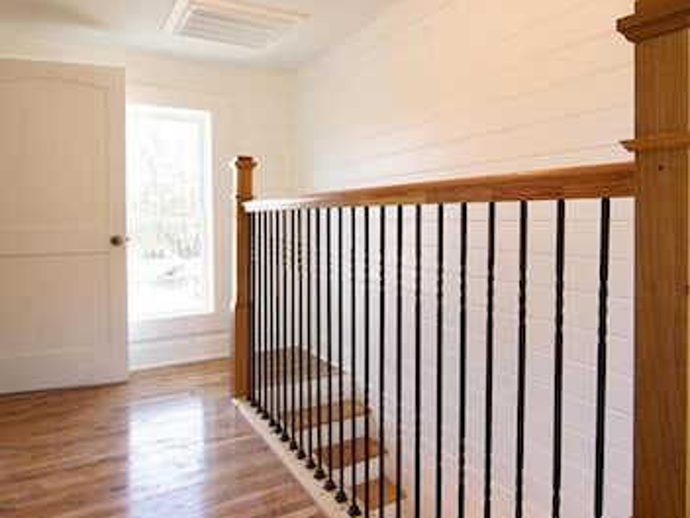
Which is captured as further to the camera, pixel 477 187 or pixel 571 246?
pixel 571 246

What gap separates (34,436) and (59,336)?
0.90 meters

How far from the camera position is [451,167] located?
2632mm

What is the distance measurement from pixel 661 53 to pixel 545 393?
65.7 inches

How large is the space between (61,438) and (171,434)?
516mm

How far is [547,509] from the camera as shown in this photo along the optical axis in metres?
2.26

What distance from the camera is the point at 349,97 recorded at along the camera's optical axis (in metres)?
3.64

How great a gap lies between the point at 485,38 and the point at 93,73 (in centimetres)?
256

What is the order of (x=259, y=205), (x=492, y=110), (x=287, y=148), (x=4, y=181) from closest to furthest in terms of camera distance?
(x=492, y=110)
(x=259, y=205)
(x=4, y=181)
(x=287, y=148)

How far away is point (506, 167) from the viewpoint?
7.38ft

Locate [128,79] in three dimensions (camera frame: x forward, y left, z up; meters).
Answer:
(3.98, 1.53, 1.31)

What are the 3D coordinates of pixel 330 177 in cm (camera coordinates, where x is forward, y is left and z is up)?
(399, 9, 62)

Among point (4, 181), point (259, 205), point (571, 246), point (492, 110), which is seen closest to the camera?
point (571, 246)

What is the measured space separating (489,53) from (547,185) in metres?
1.54

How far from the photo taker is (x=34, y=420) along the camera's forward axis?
3.12 m

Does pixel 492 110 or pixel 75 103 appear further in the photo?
pixel 75 103

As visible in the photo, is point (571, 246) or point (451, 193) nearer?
point (451, 193)

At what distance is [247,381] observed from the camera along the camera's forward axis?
125 inches

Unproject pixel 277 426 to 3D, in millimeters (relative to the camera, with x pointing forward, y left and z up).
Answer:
(2726, 302, -791)

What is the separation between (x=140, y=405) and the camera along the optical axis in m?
3.32

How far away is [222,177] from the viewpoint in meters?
4.30

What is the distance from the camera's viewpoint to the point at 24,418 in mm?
3156

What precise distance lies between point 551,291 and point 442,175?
90 centimetres
